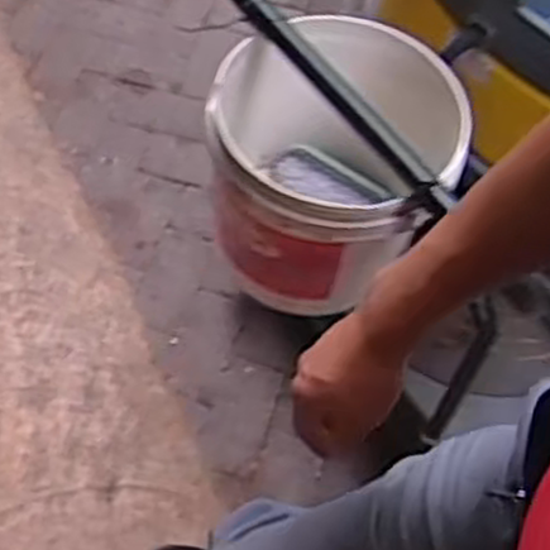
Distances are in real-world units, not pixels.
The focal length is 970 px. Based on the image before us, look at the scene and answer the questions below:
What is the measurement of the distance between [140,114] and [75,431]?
0.750m

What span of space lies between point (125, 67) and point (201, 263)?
0.533m

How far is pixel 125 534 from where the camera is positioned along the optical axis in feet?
4.990

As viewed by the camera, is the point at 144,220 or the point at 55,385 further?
the point at 144,220

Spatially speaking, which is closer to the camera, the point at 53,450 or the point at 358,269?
the point at 358,269

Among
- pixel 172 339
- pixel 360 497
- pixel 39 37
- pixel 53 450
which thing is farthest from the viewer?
pixel 39 37

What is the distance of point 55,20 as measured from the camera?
2.143m

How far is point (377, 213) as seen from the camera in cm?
85.0

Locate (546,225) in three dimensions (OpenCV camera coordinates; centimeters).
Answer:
(16.4, -3.1, 60.9)

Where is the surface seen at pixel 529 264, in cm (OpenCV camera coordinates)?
(15.9, -0.7, 63.2)

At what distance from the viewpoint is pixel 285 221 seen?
2.850ft

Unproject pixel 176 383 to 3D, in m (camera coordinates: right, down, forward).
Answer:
(-0.174, 0.190, 1.715)

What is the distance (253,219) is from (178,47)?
4.308 feet

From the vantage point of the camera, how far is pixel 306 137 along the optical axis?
1057mm

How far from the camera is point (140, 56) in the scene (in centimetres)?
211.4

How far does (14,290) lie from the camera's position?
1.686 m

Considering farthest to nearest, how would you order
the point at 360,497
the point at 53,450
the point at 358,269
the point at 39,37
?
the point at 39,37, the point at 53,450, the point at 358,269, the point at 360,497

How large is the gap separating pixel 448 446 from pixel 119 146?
131.3 cm

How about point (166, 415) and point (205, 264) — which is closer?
point (166, 415)

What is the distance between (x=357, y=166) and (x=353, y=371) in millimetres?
397

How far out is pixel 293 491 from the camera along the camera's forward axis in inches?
66.03

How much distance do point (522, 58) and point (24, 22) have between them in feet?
4.840

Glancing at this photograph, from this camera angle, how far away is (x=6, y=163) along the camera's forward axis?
1858 mm
